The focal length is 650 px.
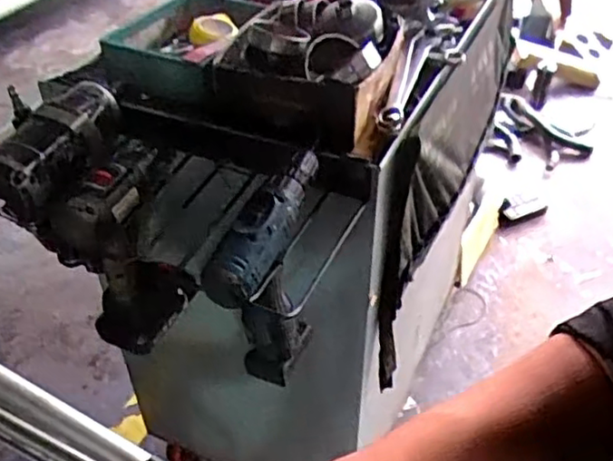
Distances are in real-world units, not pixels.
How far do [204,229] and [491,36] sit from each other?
0.60m

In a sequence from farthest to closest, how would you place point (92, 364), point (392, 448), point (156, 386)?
point (92, 364) > point (156, 386) > point (392, 448)

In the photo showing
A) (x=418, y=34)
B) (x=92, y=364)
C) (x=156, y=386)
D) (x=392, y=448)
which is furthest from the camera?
(x=92, y=364)

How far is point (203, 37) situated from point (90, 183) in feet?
0.95

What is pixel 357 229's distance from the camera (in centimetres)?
73.0

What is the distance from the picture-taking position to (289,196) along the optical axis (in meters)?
0.65

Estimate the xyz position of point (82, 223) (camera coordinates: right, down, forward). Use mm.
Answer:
(-228, -7, 666)

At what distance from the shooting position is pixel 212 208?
2.348 ft

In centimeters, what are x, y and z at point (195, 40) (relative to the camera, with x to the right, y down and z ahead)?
(-14.7, -25.1, 86.5)

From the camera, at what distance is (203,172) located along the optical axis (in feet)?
2.50

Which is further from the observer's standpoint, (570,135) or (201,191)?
(570,135)

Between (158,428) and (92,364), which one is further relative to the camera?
(92,364)

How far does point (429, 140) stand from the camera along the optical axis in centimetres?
81.5

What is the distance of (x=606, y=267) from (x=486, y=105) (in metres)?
1.16

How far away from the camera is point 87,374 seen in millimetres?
1709

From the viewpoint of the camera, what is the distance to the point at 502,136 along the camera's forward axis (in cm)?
246.6

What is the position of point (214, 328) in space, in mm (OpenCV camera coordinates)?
(-130, 138, 924)

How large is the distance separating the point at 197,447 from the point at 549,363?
3.509 ft

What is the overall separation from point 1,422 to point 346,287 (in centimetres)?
43.3

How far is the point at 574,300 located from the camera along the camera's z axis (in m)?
1.89

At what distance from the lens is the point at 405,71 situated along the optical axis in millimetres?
814

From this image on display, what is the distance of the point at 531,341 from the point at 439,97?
113.9 cm
